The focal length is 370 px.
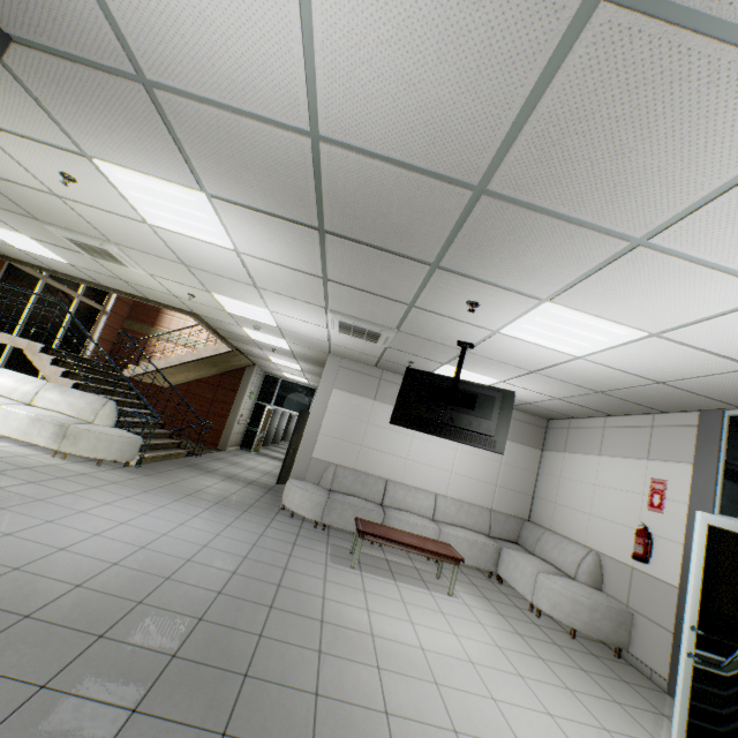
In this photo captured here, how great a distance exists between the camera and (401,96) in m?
1.73

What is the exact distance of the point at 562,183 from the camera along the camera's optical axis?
1.95m

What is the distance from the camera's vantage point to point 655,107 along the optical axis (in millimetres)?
1466

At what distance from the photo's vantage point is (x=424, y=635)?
3.81 meters

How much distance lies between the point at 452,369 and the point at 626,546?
3534 mm

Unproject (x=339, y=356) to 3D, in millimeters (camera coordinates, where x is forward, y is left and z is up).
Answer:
(7988, 637, 262)

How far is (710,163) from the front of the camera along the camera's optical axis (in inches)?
63.6

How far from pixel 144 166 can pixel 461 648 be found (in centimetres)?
530

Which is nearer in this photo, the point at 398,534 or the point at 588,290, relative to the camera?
the point at 588,290

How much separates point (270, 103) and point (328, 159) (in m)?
0.42

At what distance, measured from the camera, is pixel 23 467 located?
17.4 ft

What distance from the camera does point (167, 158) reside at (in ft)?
8.98

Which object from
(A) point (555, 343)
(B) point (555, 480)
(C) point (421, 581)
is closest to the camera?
(A) point (555, 343)

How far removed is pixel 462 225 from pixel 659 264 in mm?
1248

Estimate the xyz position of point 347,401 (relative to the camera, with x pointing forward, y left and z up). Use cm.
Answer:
(787, 46, -70)

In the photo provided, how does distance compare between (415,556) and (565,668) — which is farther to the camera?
(415,556)

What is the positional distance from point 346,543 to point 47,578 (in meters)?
4.17

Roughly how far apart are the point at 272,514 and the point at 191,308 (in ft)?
14.4

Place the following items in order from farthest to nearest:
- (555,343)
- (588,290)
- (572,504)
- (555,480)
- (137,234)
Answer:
1. (555,480)
2. (572,504)
3. (137,234)
4. (555,343)
5. (588,290)

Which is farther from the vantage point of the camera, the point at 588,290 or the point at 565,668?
the point at 565,668

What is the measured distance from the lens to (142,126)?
8.09 ft

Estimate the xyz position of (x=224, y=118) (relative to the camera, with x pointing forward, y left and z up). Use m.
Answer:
(2.18, 0.86, 1.48)

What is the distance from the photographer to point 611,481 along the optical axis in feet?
19.3
